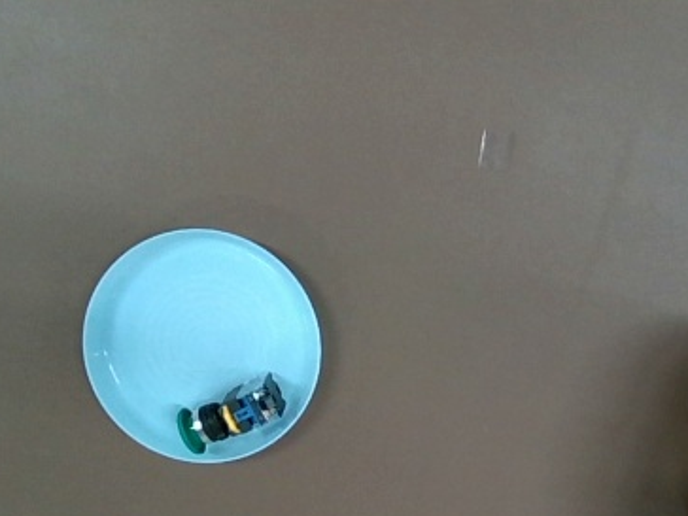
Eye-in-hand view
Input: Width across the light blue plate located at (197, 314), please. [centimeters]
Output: I'd put it at 18.6 cm.
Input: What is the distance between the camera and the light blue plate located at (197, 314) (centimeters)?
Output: Somewhere near 57.8 cm.
